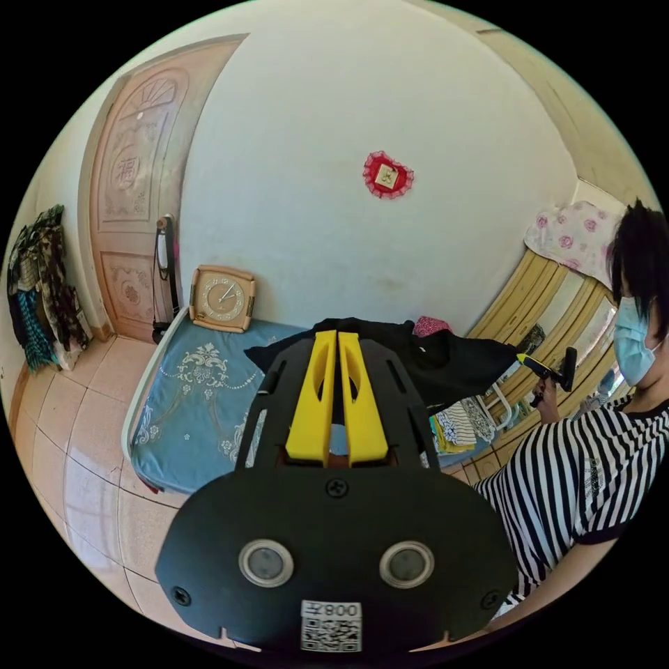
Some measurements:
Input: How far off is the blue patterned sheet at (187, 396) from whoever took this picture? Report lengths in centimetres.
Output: I'd say 70.8 cm.
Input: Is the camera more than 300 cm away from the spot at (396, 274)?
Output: Nope.
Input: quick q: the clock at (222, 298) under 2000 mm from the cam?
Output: Yep.
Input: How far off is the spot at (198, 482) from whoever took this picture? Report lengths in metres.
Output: The depth is 0.492 m.
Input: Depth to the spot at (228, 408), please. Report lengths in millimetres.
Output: 761 mm or so.
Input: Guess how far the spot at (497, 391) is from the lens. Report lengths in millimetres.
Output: Its depth is about 1301 mm.
